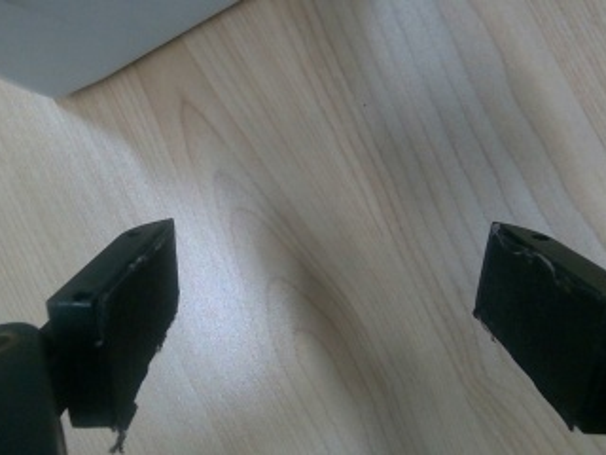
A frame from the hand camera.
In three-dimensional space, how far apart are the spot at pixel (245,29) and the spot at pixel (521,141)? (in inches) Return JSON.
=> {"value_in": 4.4}
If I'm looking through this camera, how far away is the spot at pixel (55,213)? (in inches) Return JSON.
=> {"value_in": 6.2}
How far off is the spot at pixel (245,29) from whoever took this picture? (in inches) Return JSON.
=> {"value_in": 6.1}
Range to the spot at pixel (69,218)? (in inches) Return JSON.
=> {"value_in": 6.2}
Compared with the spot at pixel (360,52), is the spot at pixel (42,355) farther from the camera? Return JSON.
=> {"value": false}
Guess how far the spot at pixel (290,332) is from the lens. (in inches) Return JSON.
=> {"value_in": 6.2}
